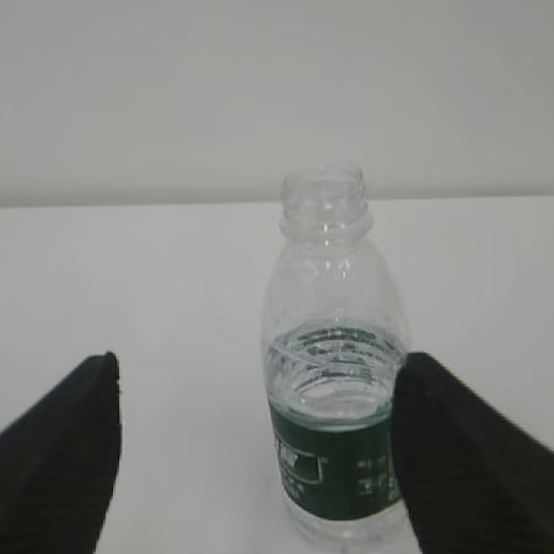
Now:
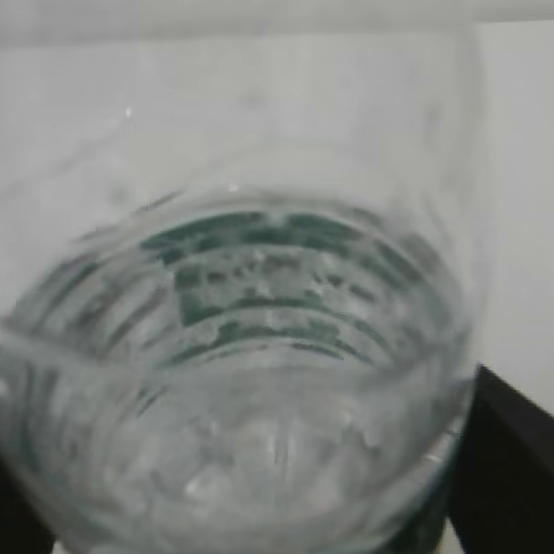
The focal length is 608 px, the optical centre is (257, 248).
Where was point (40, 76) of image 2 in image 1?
[183, 225]
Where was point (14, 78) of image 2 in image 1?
[167, 226]
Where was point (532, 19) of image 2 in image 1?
[511, 193]
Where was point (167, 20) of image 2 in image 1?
[265, 189]
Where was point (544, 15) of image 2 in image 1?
[519, 191]
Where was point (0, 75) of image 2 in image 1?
[158, 223]
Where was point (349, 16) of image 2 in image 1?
[386, 189]
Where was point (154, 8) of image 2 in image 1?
[257, 181]
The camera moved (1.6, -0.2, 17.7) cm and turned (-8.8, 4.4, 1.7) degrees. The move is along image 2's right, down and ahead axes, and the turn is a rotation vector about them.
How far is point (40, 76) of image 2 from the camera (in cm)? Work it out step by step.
Same point in image 1: (183, 225)
Lens distortion: small
With the camera's turn undone = (183, 225) rotated by (8.8, -4.4, -1.7) degrees = (131, 132)
Shift in x = 131 - 40 = 91 px
Pixels from centre = 131 - 257 = -126 px
Depth = (focal length * move right - pixels from centre * move ahead) / shift = (608 * 1.6 - (-126) * 17.7) / 91 = (972.8 - (-2230.2)) / 91 = 3203 / 91 = 35.2 cm
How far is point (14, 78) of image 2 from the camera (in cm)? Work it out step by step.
Same point in image 1: (167, 226)
Lens distortion: small
With the camera's turn undone = (167, 226) rotated by (8.8, -4.4, -1.7) degrees = (114, 134)
Shift in x = 114 - 14 = 100 px
Pixels from centre = 114 - 257 = -143 px
Depth = (focal length * move right - pixels from centre * move ahead) / shift = (608 * 1.6 - (-143) * 17.7) / 100 = (972.8 - (-2531.1)) / 100 = 3503.9 / 100 = 35.0 cm
